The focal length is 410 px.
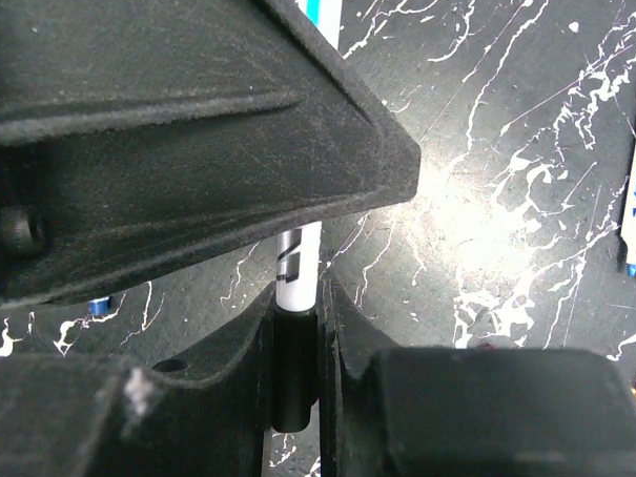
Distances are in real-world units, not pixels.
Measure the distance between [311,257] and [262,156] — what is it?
3.9 cm

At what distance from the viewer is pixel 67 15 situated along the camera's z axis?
54mm

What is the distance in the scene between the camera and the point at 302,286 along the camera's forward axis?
0.355 feet

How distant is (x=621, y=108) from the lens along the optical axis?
210mm

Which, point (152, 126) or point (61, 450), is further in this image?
point (152, 126)

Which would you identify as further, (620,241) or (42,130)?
(620,241)

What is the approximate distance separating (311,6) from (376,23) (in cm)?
15.4

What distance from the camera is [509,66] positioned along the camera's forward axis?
0.21 m

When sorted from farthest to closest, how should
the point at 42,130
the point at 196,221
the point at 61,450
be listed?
1. the point at 196,221
2. the point at 42,130
3. the point at 61,450

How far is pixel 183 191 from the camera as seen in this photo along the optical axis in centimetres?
7.0

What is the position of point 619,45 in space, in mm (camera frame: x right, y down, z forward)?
(154, -99, 208)

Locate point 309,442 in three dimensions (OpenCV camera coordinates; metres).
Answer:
(-0.005, 0.119, 0.238)

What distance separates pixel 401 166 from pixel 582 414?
63 millimetres

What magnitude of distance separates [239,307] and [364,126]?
17.5 centimetres

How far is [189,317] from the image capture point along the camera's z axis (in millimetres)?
237

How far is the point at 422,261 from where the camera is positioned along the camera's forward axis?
0.22 meters

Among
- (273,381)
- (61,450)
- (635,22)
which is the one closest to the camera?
(61,450)

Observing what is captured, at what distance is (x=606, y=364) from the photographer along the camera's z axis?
3.4 cm

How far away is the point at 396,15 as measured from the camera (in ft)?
0.71

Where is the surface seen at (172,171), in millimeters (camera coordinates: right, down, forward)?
(-24, -11, 68)

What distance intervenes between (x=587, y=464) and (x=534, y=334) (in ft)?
0.72

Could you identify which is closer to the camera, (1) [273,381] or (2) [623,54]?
(1) [273,381]
